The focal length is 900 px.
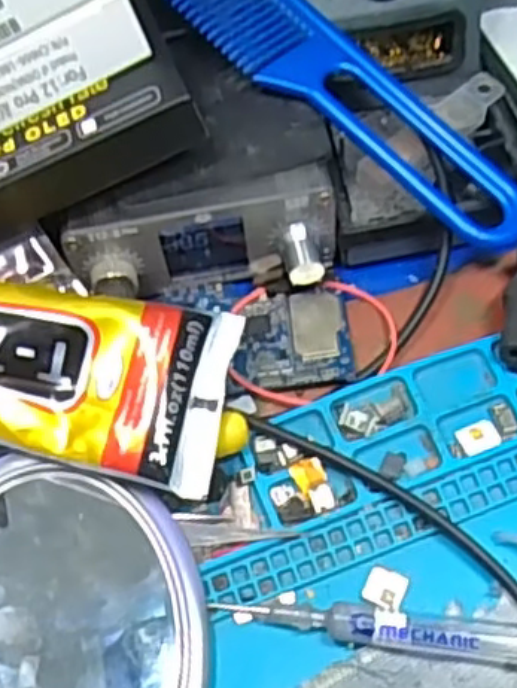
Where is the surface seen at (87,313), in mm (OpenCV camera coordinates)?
(-49, -8, 261)

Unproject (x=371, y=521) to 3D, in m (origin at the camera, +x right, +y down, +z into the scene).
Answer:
(0.033, 0.052, 0.260)

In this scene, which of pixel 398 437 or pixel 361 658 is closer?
pixel 361 658

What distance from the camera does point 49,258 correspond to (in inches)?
11.34

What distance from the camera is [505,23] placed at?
13.76 inches

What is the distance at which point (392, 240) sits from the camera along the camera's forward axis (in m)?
0.309

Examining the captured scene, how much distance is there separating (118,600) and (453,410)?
11.4 cm

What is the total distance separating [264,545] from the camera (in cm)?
26.0

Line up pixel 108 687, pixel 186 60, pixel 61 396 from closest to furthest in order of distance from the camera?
pixel 108 687, pixel 61 396, pixel 186 60

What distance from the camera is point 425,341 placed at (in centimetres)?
29.7

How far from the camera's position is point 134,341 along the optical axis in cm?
26.1

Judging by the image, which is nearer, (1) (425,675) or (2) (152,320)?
(1) (425,675)

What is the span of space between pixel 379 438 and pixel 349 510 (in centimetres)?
2.4

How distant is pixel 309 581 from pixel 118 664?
57 millimetres

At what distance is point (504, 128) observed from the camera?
0.321 m

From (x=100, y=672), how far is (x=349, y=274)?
158mm

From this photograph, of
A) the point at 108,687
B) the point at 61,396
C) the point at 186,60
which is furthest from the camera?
the point at 186,60

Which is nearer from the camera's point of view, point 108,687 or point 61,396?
point 108,687

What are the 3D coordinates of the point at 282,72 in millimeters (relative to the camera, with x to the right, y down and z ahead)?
(8, -88, 300)

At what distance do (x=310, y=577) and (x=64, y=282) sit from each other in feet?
0.392

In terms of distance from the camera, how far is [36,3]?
0.258m

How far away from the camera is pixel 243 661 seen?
246 millimetres

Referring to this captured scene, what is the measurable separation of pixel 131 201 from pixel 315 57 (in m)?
0.079
